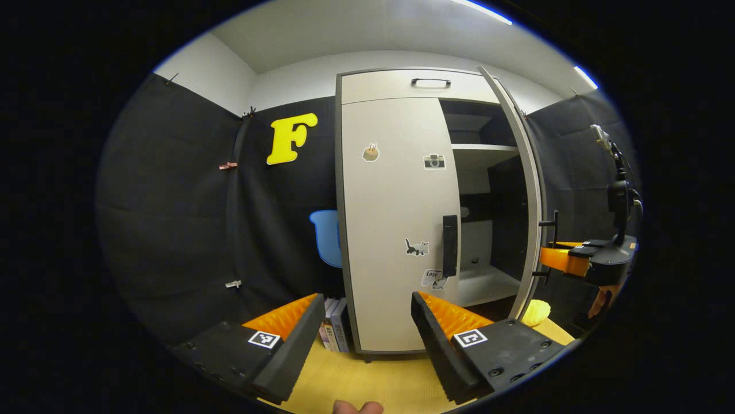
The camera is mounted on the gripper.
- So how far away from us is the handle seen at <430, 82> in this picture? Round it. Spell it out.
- Thirty-nine centimetres
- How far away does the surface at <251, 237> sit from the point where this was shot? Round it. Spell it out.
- Eighty-five centimetres
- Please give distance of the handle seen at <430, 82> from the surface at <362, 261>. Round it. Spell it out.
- Fifty-nine centimetres
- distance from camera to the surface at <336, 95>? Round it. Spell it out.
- Forty-three centimetres
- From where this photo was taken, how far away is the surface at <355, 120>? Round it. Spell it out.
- Forty-one centimetres
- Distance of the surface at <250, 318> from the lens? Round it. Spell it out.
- Seventy-five centimetres
